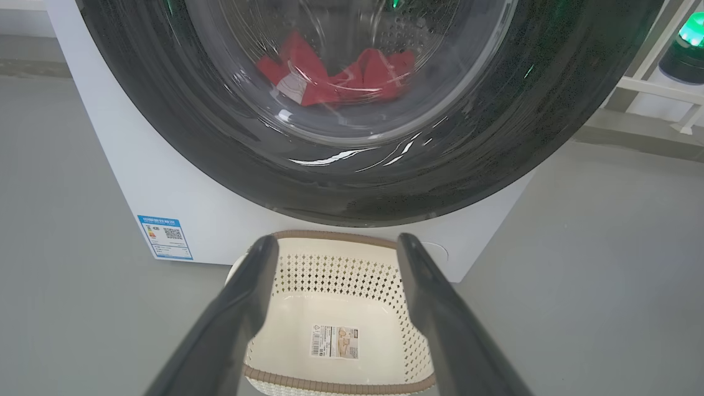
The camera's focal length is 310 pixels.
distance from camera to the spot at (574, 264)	74.5 centimetres.
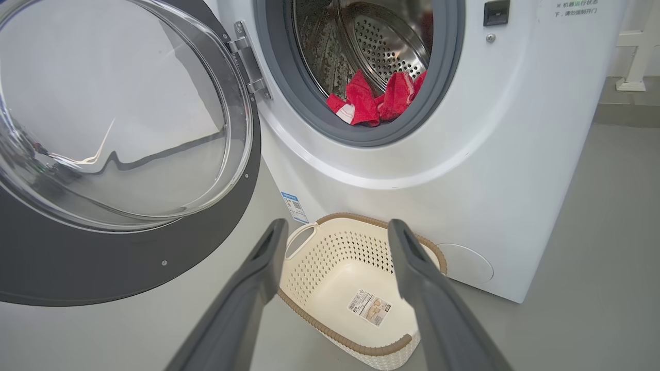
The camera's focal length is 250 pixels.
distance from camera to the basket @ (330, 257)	59.6 centimetres.
